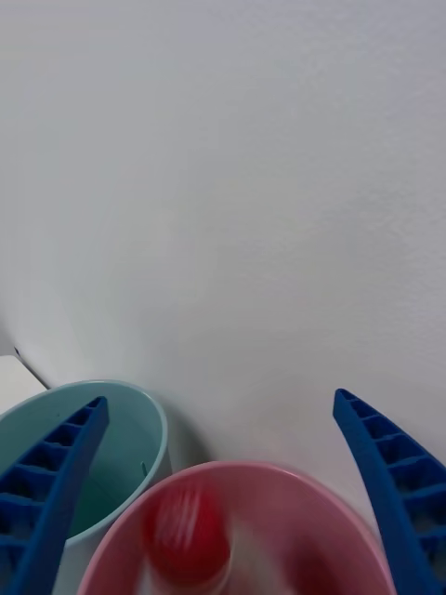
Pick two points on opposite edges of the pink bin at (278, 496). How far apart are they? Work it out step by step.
Physical span ~ 15.3 cm
Edges: (111, 528), (368, 528)
Span in pixels = 368 - 111 = 257 px
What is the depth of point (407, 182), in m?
0.136
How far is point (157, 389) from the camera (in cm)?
36.0
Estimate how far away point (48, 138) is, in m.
0.328
